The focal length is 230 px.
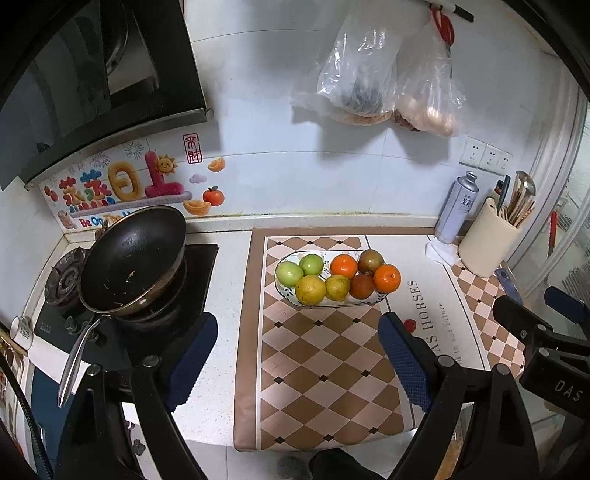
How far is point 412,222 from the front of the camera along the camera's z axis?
662mm

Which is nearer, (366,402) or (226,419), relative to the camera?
(226,419)

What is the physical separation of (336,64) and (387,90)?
5.08 inches

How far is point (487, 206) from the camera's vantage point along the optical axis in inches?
17.65

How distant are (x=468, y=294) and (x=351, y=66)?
613 millimetres

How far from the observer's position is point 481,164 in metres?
0.491

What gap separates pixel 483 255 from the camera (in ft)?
1.593

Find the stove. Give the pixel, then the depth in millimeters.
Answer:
(197,277), 527 millimeters

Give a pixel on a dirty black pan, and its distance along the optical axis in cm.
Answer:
[133, 259], 47.8 cm

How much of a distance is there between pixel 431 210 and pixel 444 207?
55mm

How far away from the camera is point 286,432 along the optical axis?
29.8 centimetres

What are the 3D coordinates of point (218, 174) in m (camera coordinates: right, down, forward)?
(-0.199, -0.194, 0.533)

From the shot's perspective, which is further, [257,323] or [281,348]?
[257,323]

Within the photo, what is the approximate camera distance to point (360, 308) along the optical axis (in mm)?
477

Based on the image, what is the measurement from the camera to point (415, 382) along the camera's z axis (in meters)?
0.070

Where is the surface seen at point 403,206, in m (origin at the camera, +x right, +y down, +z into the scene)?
(0.332, -0.137, 0.631)

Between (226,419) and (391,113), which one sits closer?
(226,419)

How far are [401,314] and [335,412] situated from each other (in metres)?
0.262

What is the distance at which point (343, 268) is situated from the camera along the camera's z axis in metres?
0.492
